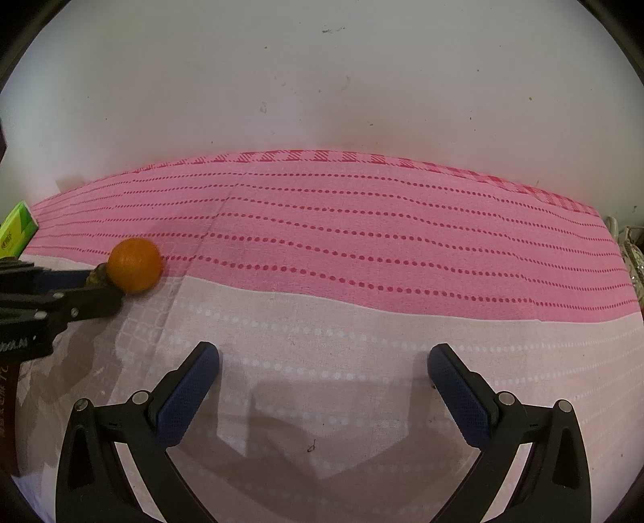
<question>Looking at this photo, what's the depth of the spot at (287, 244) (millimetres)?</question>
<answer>About 148 millimeters.</answer>
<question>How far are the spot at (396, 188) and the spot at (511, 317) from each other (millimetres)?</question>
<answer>About 125 millimeters.</answer>
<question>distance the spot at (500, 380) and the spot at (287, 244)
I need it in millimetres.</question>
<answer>About 145 millimeters.</answer>
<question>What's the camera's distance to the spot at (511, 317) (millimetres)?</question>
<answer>About 116 millimeters.</answer>
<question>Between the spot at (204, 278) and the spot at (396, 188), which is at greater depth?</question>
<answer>The spot at (396, 188).</answer>
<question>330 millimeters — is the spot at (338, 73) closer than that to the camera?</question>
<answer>Yes.</answer>
